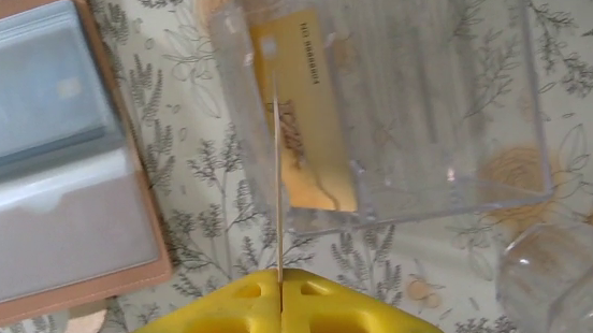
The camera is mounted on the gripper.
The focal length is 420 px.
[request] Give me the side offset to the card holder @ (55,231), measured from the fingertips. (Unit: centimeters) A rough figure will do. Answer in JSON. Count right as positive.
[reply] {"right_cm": -11}
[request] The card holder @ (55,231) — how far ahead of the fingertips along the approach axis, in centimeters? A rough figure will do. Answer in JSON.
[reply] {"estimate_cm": 10}
